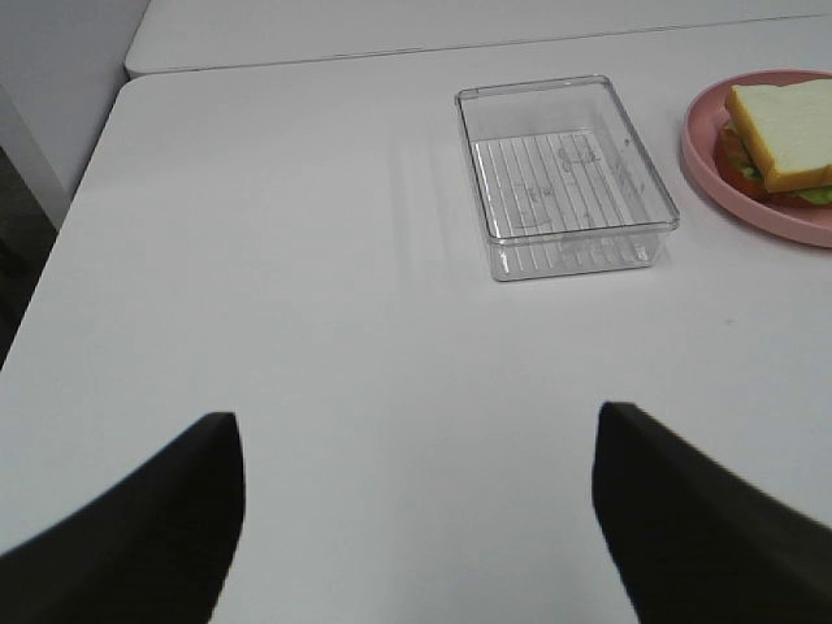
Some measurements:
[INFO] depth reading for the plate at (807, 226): 0.460 meters
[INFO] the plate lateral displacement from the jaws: right: 0.285 meters
